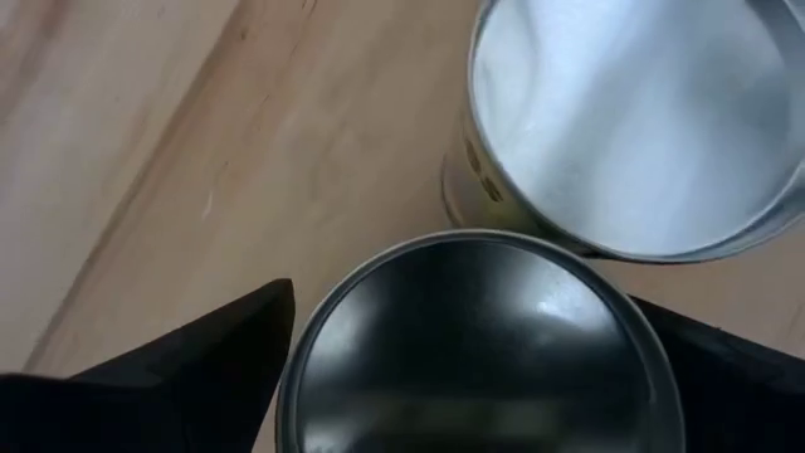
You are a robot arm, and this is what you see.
Test item: indicate whether the can near (647, 171) is located left or right of the gripper. Answer: Right.
How far vertically does the can near (647, 171) sit from the gripper's forward line, in the gripper's own frame? Answer in inches. Answer: 1.5 inches up.
